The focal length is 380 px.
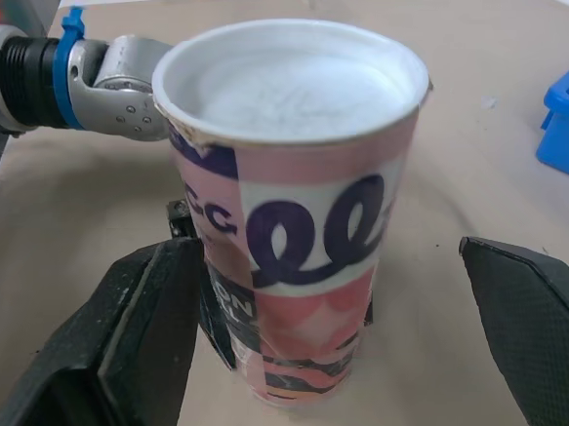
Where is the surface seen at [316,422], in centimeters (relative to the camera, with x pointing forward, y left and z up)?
(16.7, -1.4, -9.2)

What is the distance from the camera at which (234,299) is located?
0.11 metres

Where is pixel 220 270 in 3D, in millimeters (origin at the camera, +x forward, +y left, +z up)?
(109, 18, -16)

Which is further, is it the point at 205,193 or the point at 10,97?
the point at 10,97

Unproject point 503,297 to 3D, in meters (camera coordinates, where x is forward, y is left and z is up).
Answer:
(0.082, -0.048, -0.019)

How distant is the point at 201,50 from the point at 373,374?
156 mm

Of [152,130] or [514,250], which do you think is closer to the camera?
[514,250]

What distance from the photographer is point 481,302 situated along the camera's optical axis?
0.09 m

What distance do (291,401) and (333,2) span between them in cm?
56.8

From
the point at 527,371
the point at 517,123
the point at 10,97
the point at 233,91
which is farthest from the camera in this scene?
the point at 517,123

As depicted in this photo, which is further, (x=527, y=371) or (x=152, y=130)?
(x=152, y=130)

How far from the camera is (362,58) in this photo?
0.342 ft

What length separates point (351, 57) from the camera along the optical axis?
107 millimetres

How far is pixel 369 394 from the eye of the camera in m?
0.17

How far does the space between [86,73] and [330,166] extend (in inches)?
8.81

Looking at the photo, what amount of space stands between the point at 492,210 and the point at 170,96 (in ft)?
0.81

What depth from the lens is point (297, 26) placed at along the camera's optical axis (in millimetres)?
109

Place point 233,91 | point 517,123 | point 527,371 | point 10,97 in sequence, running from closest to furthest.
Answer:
point 527,371 < point 233,91 < point 10,97 < point 517,123

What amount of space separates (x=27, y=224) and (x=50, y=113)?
74 mm

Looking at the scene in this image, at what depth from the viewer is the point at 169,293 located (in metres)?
0.07

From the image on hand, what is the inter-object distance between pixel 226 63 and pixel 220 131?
0.127 feet

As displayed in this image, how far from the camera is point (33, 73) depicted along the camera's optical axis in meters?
0.24

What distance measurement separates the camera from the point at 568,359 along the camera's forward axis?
6.2 cm
